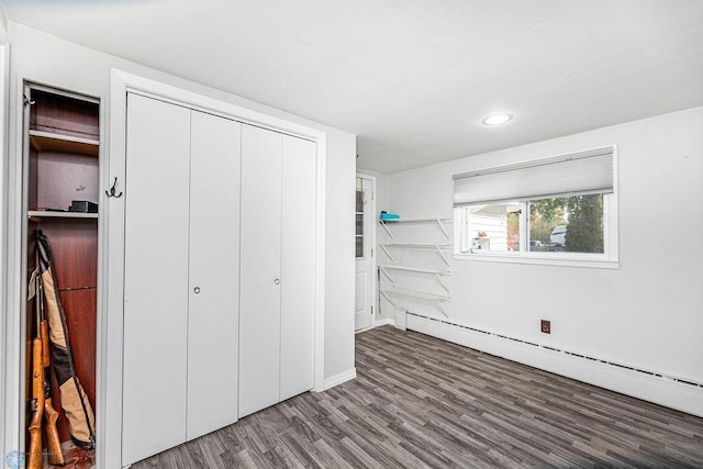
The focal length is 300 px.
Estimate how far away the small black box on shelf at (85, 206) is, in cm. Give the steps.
Opposite edges: (69, 206), (98, 208)
True span: about 15.7 cm
Span in the image = sqrt((98 - 69)^2 + (208 - 206)^2) = 29 px
Depth = focal length * true span / span in the image = 300 * 15.7 / 29 = 162.4 cm
